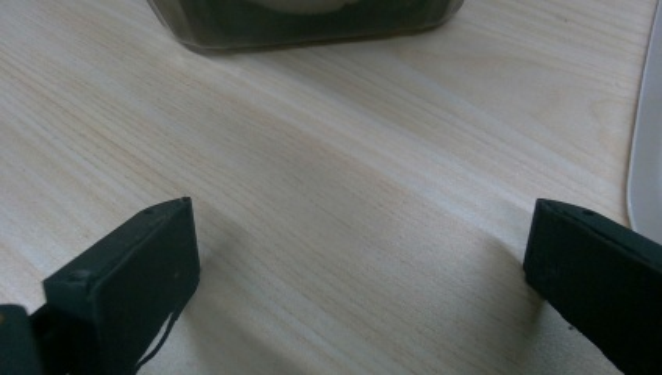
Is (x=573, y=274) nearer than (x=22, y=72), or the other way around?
(x=573, y=274)

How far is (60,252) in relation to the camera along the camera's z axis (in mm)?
103

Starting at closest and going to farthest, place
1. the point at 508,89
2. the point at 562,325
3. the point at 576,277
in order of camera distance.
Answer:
the point at 576,277 < the point at 562,325 < the point at 508,89

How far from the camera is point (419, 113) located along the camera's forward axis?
0.416ft

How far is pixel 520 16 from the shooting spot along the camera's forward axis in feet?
0.491

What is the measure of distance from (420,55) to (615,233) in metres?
0.098

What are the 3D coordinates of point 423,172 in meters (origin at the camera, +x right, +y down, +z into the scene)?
(0.032, -0.005, 0.116)

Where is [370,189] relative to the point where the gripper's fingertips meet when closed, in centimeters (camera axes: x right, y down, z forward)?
(0.5, -0.8, 0.0)

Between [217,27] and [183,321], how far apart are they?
0.099m

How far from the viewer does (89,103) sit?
12.8 cm

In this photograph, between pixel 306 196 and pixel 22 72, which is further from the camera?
pixel 22 72

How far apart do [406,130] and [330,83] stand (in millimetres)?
36

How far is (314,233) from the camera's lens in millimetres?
106

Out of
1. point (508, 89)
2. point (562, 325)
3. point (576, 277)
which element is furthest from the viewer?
point (508, 89)

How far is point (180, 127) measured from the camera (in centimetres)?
12.4

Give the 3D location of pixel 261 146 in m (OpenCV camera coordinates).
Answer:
(-0.024, -0.015, 0.120)

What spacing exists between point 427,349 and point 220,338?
0.056m

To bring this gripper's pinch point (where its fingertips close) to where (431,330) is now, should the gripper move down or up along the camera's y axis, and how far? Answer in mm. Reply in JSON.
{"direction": "down", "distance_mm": 31}

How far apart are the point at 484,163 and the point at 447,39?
0.061 m

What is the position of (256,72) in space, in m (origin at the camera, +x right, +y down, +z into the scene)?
(-0.029, -0.046, 0.136)

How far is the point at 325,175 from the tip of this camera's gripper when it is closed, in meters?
0.017

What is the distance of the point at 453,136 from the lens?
12.2cm

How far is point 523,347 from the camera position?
9.2cm

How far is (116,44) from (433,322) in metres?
0.162

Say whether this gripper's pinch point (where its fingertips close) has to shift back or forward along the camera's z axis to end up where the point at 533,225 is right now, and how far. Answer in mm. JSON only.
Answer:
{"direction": "back", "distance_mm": 25}

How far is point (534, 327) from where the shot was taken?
0.094m

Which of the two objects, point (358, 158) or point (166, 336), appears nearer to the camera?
point (166, 336)
